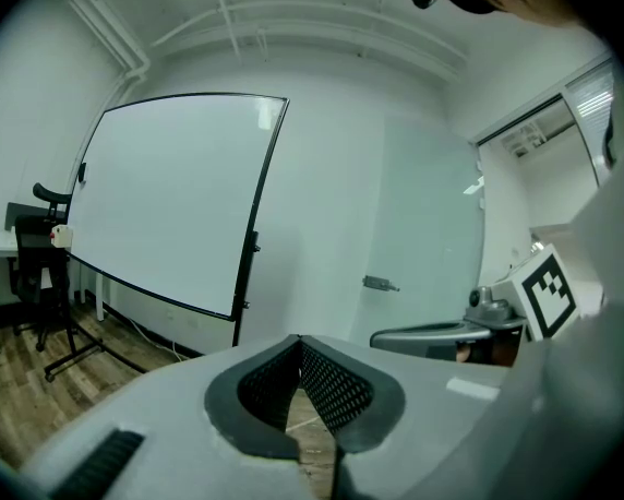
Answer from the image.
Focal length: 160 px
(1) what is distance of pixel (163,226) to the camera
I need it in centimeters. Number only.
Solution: 47.0
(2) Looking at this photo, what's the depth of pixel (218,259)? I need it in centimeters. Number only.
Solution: 50.7
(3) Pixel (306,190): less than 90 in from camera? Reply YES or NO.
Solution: YES.
